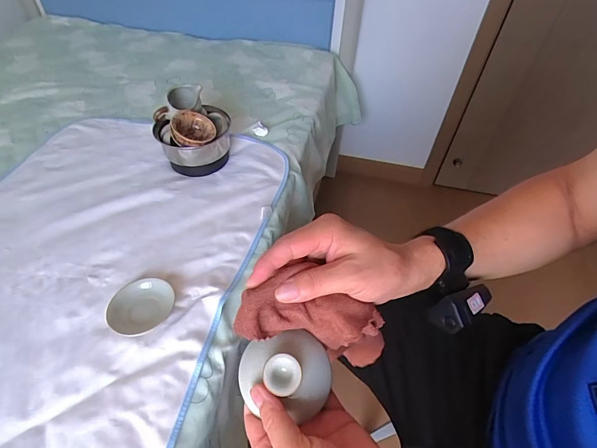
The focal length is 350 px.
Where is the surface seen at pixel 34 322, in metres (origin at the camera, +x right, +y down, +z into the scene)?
(-0.397, 0.148, 0.508)

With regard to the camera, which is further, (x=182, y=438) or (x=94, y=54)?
(x=94, y=54)

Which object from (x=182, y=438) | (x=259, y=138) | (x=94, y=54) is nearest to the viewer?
(x=182, y=438)

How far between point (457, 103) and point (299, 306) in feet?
4.025

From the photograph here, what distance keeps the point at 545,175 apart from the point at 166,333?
52.3 centimetres

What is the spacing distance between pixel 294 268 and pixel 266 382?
0.095 metres

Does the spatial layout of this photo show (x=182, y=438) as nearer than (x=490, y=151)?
Yes

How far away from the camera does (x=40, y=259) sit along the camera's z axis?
0.578 meters

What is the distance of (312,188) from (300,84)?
1.034 ft

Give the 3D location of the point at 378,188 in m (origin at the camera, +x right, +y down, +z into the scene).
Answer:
(0.351, -0.159, 1.590)

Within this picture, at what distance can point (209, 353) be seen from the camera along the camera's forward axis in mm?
498

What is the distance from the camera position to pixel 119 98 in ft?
3.102

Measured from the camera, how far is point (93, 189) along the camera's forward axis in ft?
2.317

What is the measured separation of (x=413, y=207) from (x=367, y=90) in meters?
0.564

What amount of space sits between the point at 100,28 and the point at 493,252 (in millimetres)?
1453

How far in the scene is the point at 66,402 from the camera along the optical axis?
0.438 m

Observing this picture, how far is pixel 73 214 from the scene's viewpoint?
658 millimetres

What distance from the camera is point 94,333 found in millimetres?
500

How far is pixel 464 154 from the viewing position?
1.419 metres

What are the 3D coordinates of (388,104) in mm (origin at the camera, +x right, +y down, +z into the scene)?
(350, -471, 1418)

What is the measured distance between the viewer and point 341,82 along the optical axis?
4.009 feet

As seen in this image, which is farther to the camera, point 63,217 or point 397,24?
point 397,24

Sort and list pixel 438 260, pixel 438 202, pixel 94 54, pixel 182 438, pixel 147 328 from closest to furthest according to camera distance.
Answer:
pixel 438 260, pixel 182 438, pixel 147 328, pixel 94 54, pixel 438 202
